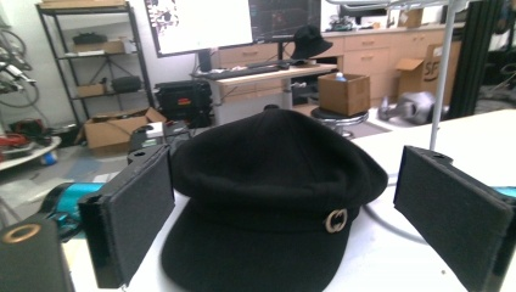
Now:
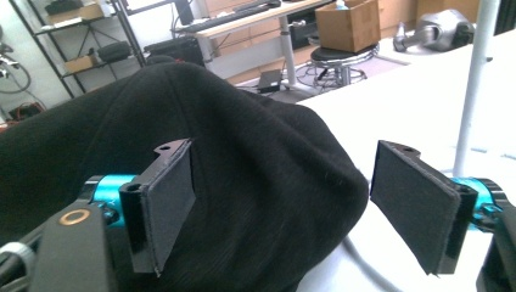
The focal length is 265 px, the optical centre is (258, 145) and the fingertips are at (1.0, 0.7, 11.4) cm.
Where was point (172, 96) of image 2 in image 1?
[286, 126]
